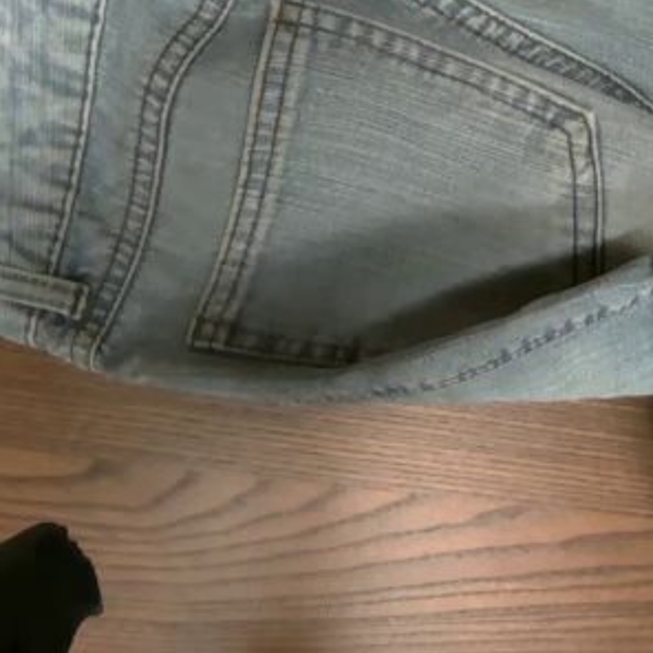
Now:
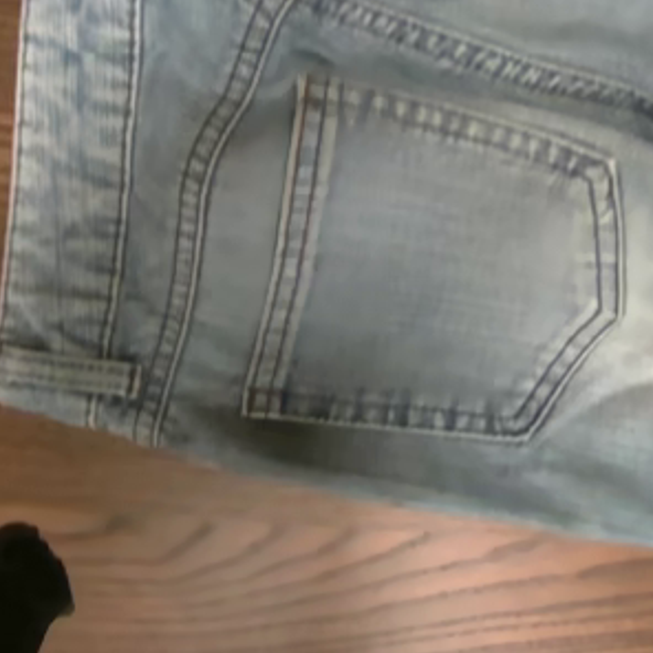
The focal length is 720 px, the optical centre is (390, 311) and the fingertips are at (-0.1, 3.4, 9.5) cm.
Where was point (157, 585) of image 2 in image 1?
[138, 533]
